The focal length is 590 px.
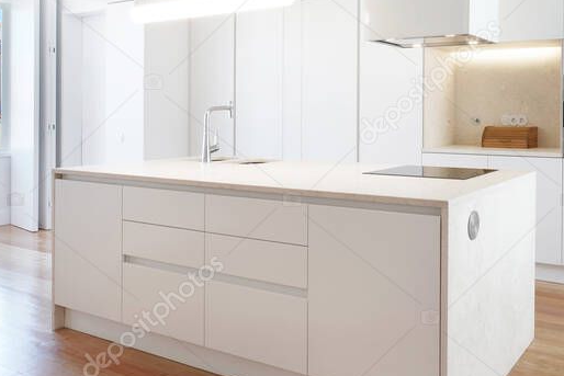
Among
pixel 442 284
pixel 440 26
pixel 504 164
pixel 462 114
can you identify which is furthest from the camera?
pixel 462 114

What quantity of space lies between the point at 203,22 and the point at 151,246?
3507 millimetres

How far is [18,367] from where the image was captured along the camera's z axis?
9.86ft

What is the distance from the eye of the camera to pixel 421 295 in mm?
2028

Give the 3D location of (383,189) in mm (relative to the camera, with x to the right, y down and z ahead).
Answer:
(393, 3, 2229)

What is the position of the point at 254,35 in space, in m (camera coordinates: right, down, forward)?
(-0.25, -1.42, 5.46)

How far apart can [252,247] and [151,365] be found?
2.85 feet

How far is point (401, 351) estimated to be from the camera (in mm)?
2107

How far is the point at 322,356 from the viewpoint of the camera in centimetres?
235

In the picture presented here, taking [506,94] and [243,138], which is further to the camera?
[243,138]

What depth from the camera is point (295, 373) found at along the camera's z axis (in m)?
2.51

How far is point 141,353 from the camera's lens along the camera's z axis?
3107 millimetres

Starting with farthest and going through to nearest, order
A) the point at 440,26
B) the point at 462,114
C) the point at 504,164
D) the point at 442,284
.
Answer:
1. the point at 462,114
2. the point at 504,164
3. the point at 440,26
4. the point at 442,284

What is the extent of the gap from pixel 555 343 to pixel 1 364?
106 inches

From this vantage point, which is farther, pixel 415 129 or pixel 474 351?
pixel 415 129

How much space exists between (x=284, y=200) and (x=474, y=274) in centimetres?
80

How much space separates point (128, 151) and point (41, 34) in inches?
63.1

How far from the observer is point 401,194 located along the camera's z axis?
2.07 meters

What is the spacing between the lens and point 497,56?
4.54m

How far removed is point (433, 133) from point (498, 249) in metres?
2.31

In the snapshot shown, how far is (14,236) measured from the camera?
6.27 m

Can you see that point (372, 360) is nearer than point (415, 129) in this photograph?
Yes

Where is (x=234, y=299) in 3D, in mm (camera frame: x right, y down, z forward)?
(-191, 474, 2623)
